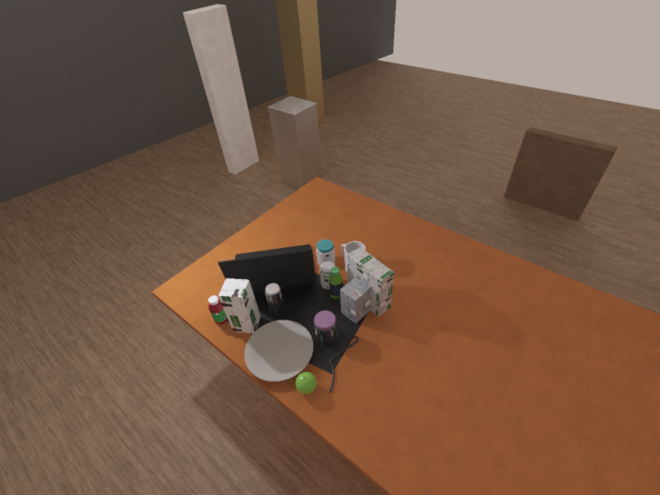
The distance separating the laptop at x=272, y=267 and the plate at x=278, y=350 is roughly 28.6 cm.
The camera is separated from the laptop at x=272, y=267 by 127.4 cm.
Measured from the camera, the plate at x=278, y=350 is 118.0 cm away.
Depth-wise, of point x=453, y=226 and point x=292, y=371, the nearer is point x=292, y=371.
Of point x=233, y=370 and point x=635, y=419, the one in front from the camera's view is point x=635, y=419.
Measured point to point, point x=233, y=370 and the box at x=239, y=305 are 87.4 cm apart.
Of the pair point x=319, y=430 and point x=348, y=347, the one farther out is point x=348, y=347.
